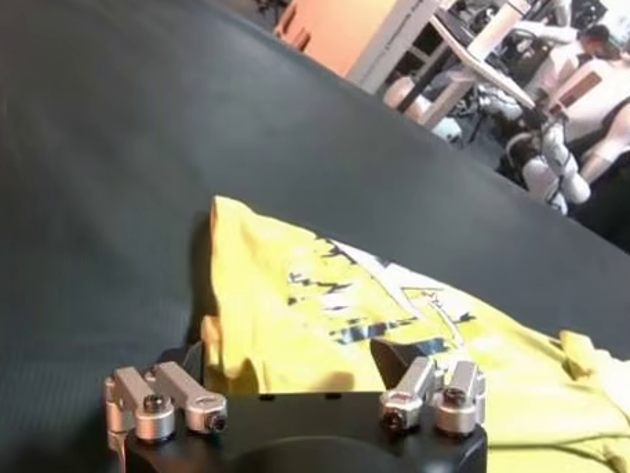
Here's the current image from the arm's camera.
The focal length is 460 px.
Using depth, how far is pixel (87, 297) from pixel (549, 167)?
Close to 2283 mm.
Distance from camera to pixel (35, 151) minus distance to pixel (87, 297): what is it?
34 mm behind.
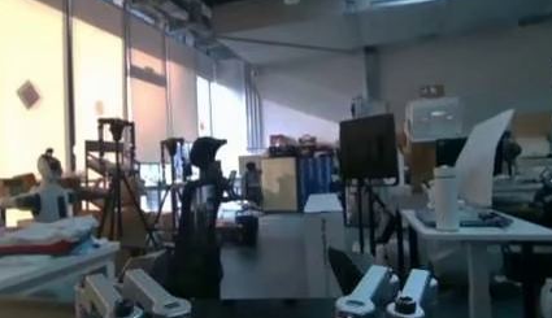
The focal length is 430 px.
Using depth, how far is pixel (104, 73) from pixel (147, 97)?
Close to 994 mm.
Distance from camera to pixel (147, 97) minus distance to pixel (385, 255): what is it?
2983 mm behind.
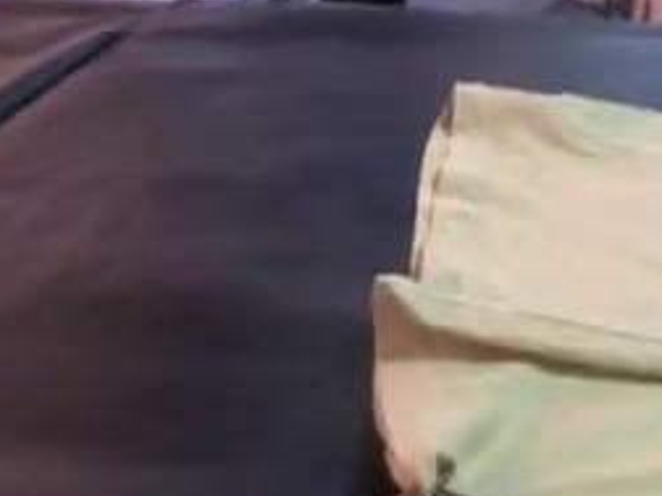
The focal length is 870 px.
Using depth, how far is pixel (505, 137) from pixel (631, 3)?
Close to 3449 mm.
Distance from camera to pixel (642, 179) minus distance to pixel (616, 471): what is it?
151 mm behind.
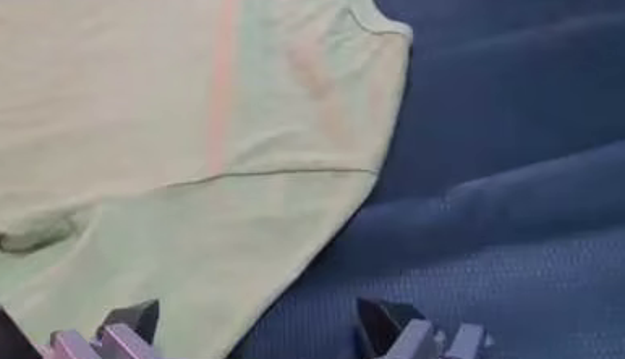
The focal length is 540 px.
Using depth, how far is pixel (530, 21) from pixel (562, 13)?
Close to 21 mm.
